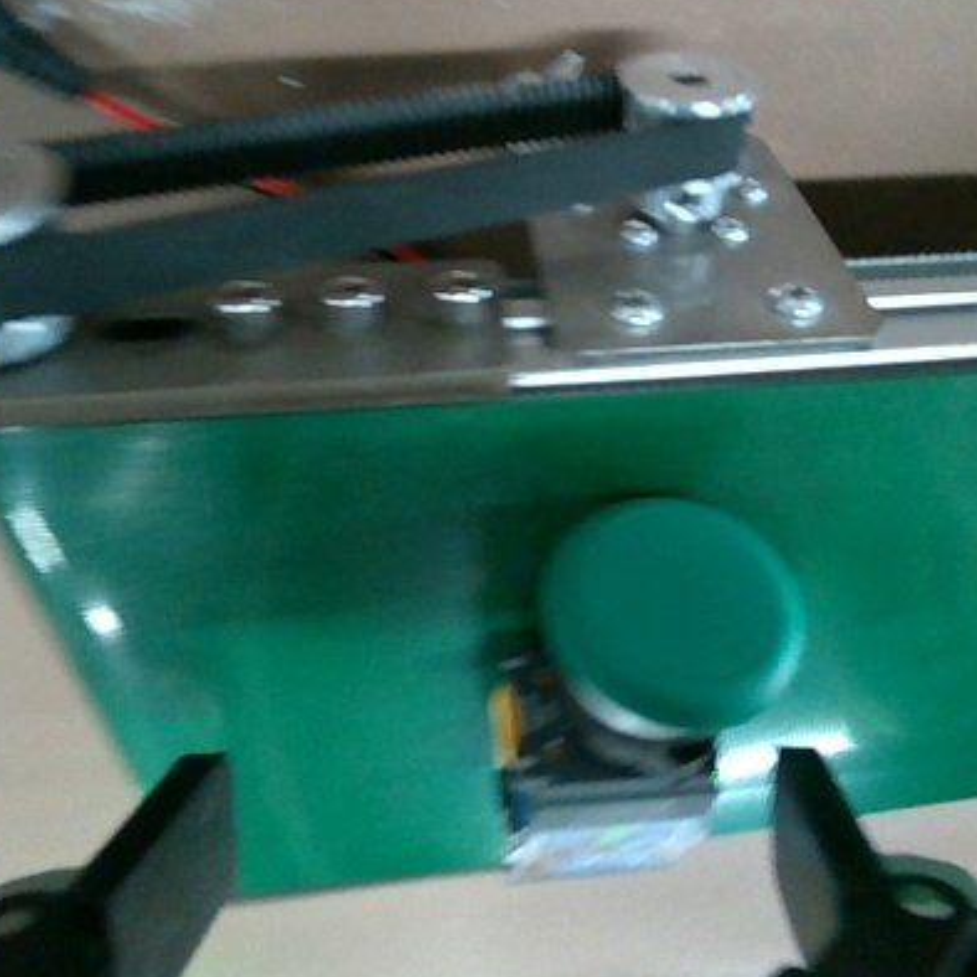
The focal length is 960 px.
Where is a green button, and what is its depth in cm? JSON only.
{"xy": [668, 606], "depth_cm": 15.2}
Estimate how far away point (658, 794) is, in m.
0.161
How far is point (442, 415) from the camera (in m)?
0.134
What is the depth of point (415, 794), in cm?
20.2
